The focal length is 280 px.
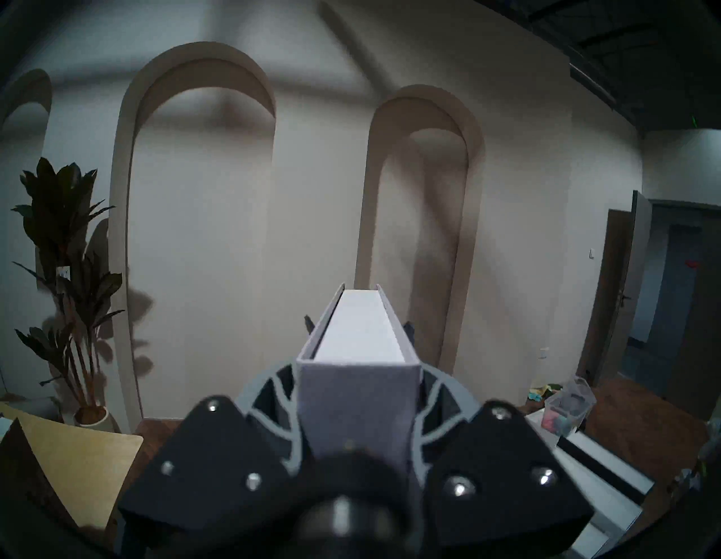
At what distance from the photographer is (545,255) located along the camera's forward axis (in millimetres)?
1939

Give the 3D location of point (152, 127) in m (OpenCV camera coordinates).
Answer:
(-1.120, -0.840, 1.292)

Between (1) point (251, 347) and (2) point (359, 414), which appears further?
(1) point (251, 347)

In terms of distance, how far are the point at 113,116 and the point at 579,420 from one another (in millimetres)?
2853

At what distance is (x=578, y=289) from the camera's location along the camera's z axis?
2404mm

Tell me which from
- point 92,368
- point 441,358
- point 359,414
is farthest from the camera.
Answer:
point 441,358

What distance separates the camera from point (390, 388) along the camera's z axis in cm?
8.3

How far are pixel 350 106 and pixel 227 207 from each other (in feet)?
2.842

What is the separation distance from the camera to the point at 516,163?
5.664ft

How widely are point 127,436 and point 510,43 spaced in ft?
9.195

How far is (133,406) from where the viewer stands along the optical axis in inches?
56.83

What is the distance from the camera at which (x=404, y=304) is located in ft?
6.232

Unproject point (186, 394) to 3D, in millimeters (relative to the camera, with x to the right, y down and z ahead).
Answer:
(-1077, 720, 1609)

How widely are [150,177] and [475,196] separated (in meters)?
1.951

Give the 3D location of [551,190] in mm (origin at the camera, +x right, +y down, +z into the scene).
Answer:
(1438, -668, 1850)

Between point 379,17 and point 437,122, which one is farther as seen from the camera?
point 437,122

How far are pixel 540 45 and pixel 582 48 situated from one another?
1261 mm

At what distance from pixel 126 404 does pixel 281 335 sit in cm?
101.4

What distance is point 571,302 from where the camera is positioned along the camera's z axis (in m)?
2.400

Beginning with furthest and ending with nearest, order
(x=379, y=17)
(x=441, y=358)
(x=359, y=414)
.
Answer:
1. (x=441, y=358)
2. (x=379, y=17)
3. (x=359, y=414)

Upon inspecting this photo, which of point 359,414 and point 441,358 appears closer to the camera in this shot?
point 359,414

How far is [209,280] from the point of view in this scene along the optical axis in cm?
153.1

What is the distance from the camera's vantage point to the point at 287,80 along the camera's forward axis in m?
1.272
